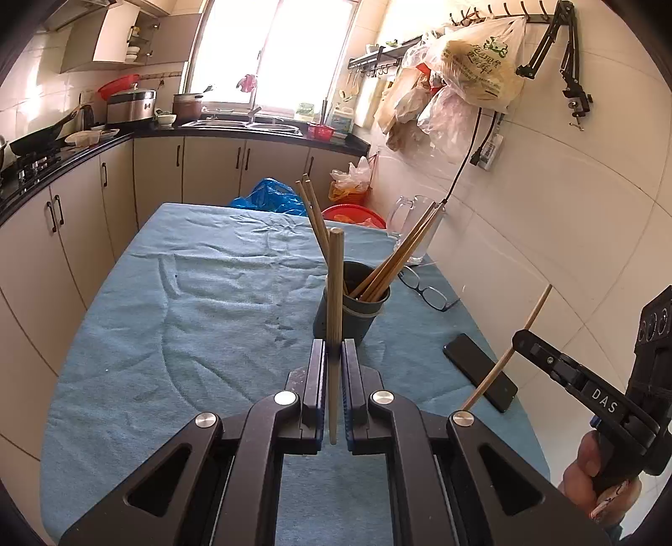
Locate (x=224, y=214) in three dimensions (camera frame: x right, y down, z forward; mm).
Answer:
(-257, -152, 552)

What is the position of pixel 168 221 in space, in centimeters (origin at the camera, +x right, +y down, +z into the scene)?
(-36.4, -12.7, 47.3)

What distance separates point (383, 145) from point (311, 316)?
1.16 m

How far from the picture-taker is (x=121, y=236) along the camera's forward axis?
114.0 centimetres

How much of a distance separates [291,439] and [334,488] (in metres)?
0.21

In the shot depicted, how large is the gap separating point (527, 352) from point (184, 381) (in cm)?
33.8

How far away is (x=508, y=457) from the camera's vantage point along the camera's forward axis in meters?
0.04

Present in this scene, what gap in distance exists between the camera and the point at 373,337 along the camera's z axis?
0.39 meters

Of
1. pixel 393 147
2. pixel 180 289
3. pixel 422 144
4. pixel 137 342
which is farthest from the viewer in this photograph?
pixel 393 147

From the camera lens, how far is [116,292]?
0.29 meters

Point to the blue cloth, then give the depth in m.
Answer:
(189,302), 0.334 m

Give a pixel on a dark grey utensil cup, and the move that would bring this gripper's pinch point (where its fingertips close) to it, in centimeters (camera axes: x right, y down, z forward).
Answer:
[350,313], offset (2.0, 0.4, 17.0)

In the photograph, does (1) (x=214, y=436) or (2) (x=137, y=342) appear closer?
(1) (x=214, y=436)

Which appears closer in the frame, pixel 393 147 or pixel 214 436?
pixel 214 436

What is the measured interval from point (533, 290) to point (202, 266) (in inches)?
27.20

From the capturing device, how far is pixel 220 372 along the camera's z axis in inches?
10.65

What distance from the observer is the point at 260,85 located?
1.47 meters

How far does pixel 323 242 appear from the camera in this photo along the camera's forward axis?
0.927ft

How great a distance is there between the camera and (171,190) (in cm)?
127.2
